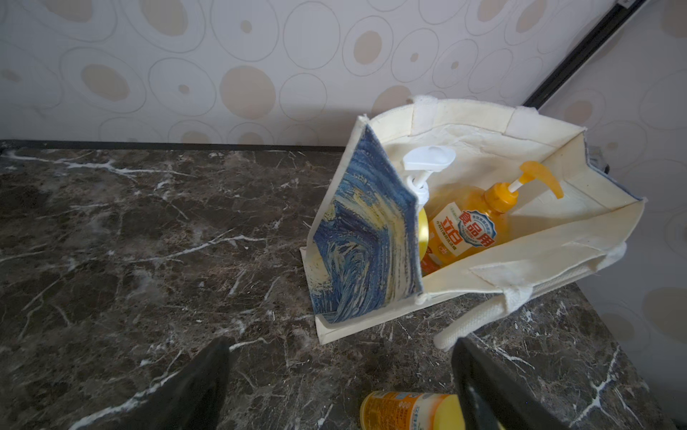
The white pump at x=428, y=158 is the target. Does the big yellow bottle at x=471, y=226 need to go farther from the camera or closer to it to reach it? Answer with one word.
closer
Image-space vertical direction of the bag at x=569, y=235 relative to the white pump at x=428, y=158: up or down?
down
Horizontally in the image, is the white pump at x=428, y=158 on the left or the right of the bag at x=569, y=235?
left
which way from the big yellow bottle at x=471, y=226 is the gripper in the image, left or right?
left
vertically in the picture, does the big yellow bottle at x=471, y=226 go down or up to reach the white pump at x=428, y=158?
up
